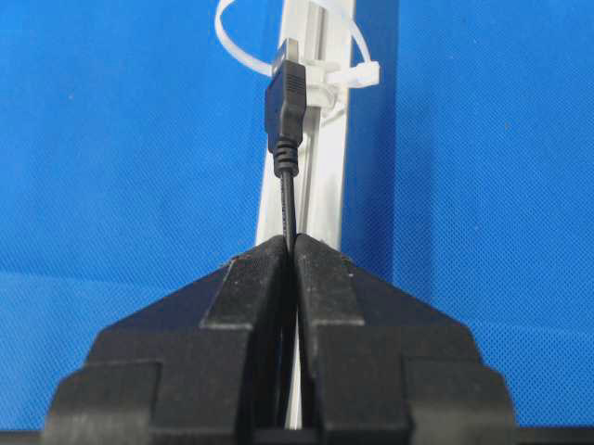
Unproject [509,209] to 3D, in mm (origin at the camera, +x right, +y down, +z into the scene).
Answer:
(87, -9, 244)

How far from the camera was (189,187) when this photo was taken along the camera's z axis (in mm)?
246

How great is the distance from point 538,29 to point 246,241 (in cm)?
17.0

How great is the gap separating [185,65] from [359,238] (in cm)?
11.2

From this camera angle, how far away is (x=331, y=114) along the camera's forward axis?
0.226m

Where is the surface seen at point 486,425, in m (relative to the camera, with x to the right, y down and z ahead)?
(0.021, 0.021, 0.066)

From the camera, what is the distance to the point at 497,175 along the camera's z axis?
0.250 m

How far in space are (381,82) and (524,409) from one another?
0.147m

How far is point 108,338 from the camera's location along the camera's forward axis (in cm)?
7.7

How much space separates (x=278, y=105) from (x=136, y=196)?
0.319 feet

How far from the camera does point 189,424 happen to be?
0.210 feet

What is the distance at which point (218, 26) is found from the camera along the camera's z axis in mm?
201

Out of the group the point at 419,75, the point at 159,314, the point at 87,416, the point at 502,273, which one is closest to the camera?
the point at 87,416

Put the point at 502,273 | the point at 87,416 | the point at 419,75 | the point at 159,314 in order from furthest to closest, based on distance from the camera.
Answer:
the point at 419,75, the point at 502,273, the point at 159,314, the point at 87,416

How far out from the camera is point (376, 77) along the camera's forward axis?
219mm

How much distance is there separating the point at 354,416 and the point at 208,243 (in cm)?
17.6

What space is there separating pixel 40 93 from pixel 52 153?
32mm

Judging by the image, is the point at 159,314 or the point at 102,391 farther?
the point at 159,314

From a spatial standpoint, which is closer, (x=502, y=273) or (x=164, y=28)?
(x=502, y=273)

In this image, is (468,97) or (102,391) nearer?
(102,391)

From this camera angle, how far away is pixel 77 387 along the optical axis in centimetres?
6.8

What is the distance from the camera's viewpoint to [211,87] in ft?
0.870

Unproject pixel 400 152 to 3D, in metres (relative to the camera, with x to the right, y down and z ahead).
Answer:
(0.045, -0.033, 0.254)
